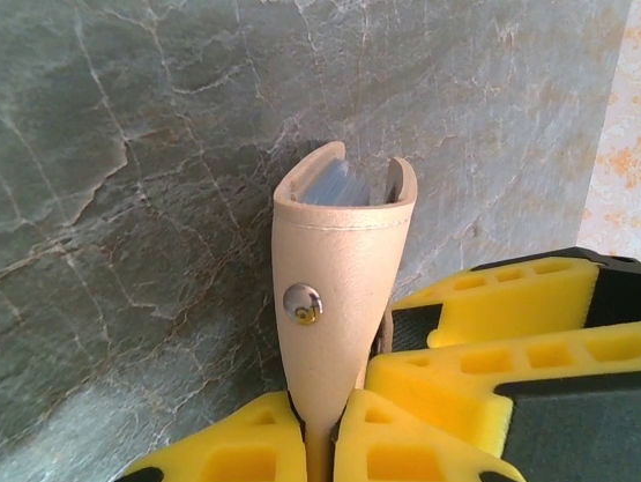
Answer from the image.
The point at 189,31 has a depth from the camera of nine centimetres.
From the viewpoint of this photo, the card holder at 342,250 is seven centimetres away.
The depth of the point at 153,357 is ten centimetres.
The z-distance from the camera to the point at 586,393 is eight centimetres.
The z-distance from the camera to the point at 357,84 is fourteen centimetres.
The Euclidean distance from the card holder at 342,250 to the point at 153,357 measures six centimetres.
